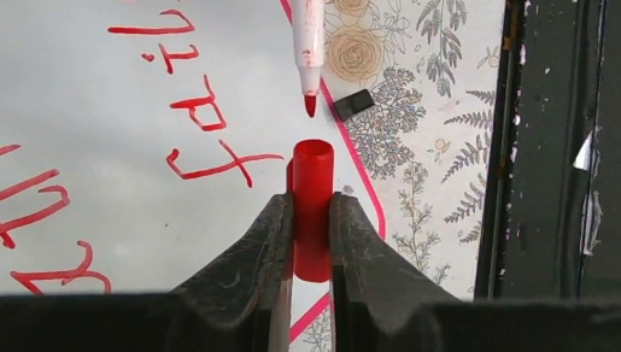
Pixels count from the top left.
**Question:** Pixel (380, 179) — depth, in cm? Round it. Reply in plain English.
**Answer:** Pixel (380, 179) sits about 38 cm away.

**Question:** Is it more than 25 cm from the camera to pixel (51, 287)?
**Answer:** No.

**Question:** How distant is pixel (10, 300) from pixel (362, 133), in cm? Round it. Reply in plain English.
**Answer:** Just about 35 cm.

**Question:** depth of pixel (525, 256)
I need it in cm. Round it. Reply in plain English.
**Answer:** Close to 39 cm.

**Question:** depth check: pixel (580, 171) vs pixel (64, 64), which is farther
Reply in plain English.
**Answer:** Pixel (580, 171), I'd say.

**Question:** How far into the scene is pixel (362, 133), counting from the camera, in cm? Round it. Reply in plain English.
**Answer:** Roughly 37 cm from the viewpoint.

